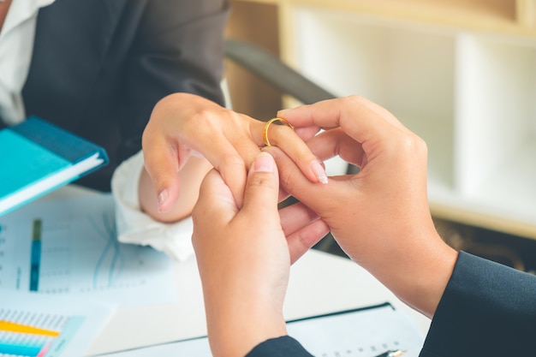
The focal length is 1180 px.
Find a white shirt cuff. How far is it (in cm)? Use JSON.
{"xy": [141, 221], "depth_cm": 86.7}
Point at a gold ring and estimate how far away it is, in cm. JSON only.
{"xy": [268, 126], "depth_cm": 76.8}
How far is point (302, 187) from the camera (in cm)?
74.6
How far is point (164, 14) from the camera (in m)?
0.962
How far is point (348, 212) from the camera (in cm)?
73.7
